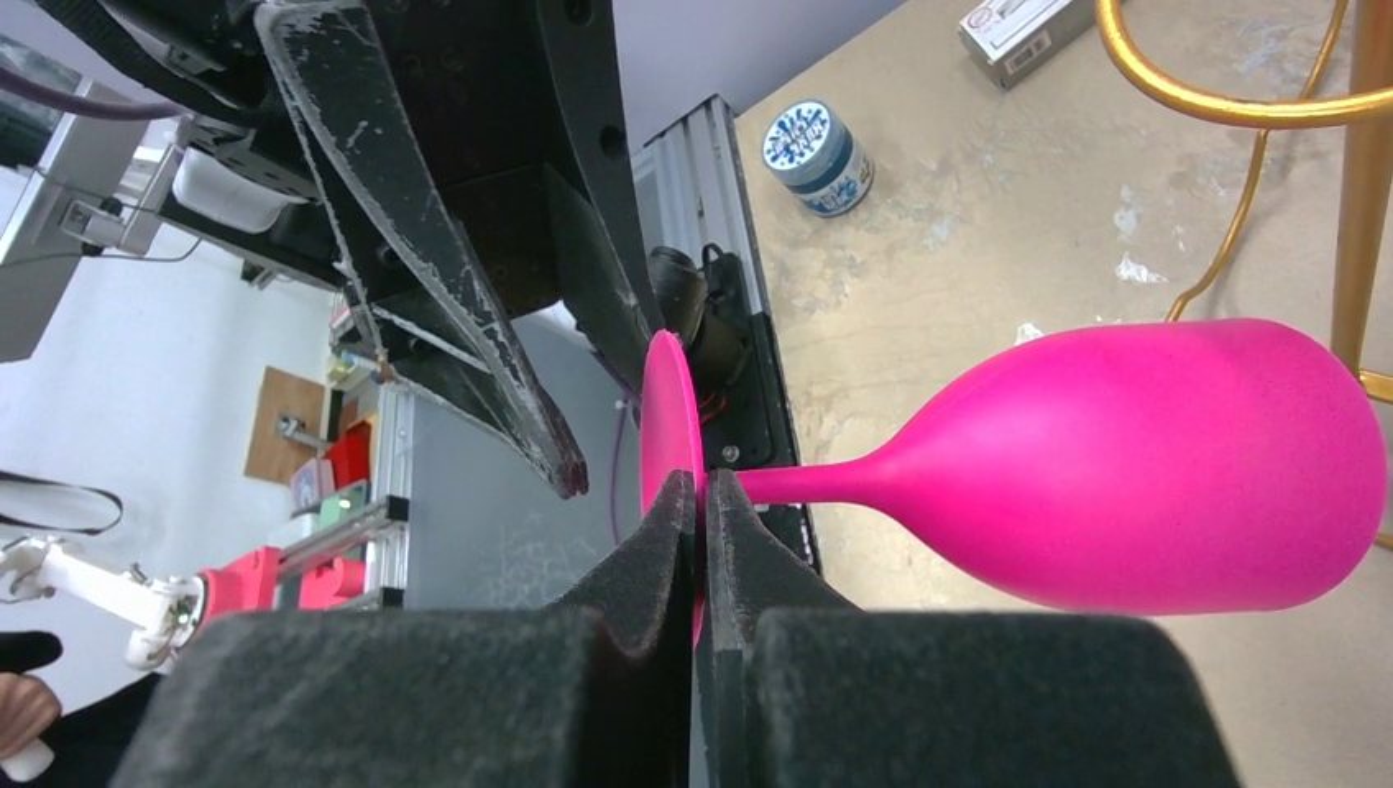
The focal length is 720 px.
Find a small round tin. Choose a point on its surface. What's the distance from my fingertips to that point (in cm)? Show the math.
Where the fingertips would meet: pixel (702, 478), depth ≈ 15.0 cm
Small round tin: pixel (820, 164), depth ≈ 53.1 cm
Forward = object depth − fingertip depth = 53.1 − 15.0 = 38.1 cm
Right of the fingertips ≈ 8.4 cm
Down from the fingertips ≈ -19.5 cm
Total distance = √(forward² + right² + down²) = √(38.1² + 8.4² + (-19.5)²) = 43.6 cm
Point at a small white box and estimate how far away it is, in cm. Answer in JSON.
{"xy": [1022, 41], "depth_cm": 48.9}
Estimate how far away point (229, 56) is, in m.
0.208
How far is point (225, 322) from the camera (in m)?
2.533
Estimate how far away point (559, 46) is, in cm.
17.5
